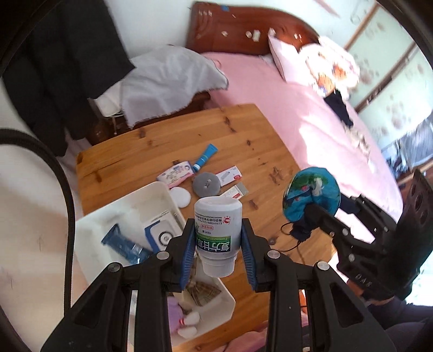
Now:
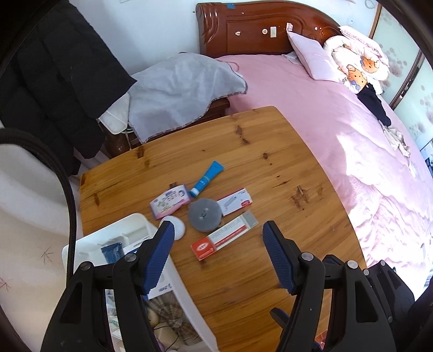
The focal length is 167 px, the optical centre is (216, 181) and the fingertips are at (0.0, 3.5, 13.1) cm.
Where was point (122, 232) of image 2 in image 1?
[131, 206]
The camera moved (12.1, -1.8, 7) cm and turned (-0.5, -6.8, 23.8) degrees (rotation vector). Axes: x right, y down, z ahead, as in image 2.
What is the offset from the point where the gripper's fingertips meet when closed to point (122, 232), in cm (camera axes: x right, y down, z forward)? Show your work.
Same point in image 1: (131, 206)
Lens distortion: too large to triangulate
Estimated depth ~ 28.2 cm
Right of the camera ~ -18.9 cm
Down from the camera ~ 10.3 cm
From the fingertips = (right, down, depth) - fingertips = (-18.9, 10.3, 28.2) - (0.0, 3.5, 13.1) = (-18.9, 6.8, 15.1) cm
Would the fingertips close on that exact spot? no
